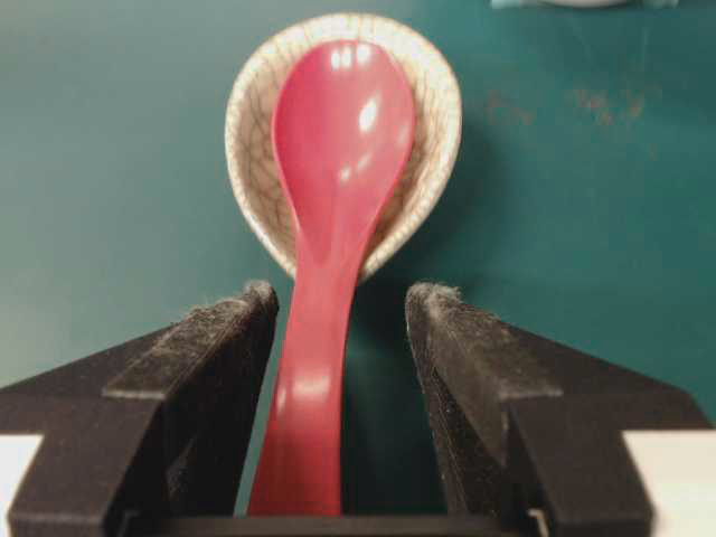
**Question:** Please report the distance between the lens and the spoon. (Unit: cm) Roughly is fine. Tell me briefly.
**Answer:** About 20 centimetres.

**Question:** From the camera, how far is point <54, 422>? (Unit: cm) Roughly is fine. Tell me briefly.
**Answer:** Its depth is about 9 centimetres.

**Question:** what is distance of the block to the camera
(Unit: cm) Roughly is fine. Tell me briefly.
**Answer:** I can't find the block in this picture.

